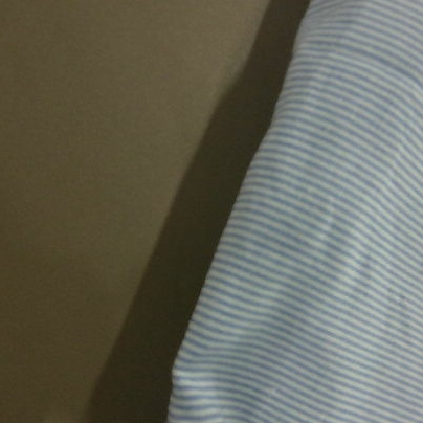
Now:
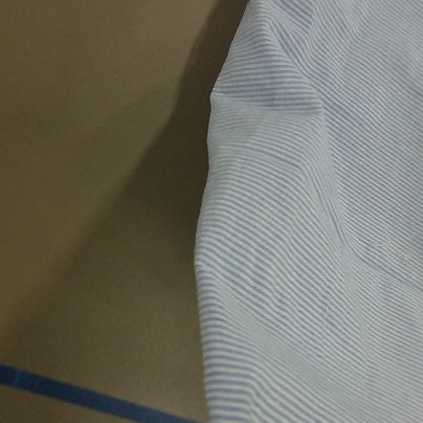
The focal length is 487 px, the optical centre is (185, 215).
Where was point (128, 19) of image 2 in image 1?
out of view
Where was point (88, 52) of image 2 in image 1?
[104, 11]
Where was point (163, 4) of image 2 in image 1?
out of view
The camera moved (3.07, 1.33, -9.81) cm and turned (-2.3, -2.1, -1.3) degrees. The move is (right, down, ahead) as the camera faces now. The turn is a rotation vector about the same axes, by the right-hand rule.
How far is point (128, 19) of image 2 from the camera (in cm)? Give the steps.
Same point in image 1: out of view, so can't triangulate
Estimated depth ≈ 24.8 cm
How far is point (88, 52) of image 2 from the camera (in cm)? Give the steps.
Same point in image 1: (104, 11)
Lens distortion: small
Corrected for the turn = (104, 11) rotated by (2.3, 2.1, 1.3) degrees = (126, -13)
Parallax in y = -13 − 52 = -65 px
Pixels from centre = -13 − 215 = -228 px
Depth = (focal length × move down − pixels from centre × move ahead) ÷ parallax = (487 × 1.33 − (-228) × (-9.81)) ÷ (-65) = (647.71 − 2236.68) ÷ (-65) = -1588.97 ÷ (-65) = 24.4 cm
